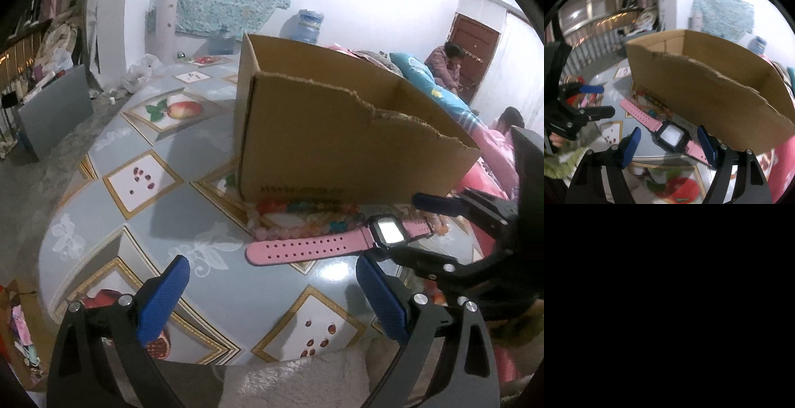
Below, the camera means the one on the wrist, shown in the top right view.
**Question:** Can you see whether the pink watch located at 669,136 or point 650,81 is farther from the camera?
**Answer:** Point 650,81

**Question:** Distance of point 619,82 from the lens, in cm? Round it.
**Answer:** 24cm

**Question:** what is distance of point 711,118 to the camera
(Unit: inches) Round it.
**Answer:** 5in

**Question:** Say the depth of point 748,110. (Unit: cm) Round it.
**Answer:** 8cm

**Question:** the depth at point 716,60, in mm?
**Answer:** 218mm

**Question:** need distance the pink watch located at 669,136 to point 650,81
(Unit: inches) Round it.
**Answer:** 4in

